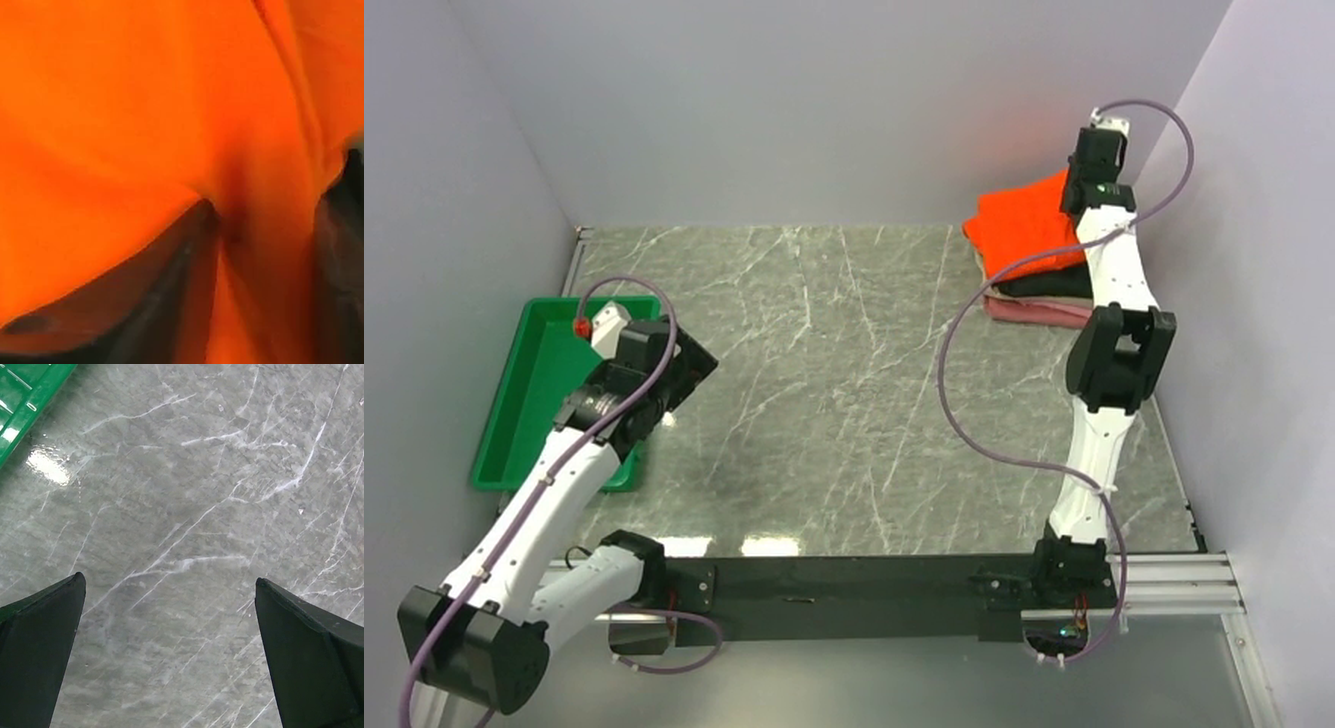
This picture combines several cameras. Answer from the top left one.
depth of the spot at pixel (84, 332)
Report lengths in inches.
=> Somewhere near 3.0 inches.
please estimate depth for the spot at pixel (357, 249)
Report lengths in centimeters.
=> 10.6 centimeters or so.
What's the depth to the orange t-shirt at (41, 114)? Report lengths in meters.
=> It's roughly 0.165 meters from the lens.
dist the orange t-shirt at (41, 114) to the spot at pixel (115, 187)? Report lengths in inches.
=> I'd say 1.2 inches.
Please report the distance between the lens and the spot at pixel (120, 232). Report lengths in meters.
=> It's roughly 0.155 meters from the lens.
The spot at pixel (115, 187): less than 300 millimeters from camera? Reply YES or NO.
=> YES
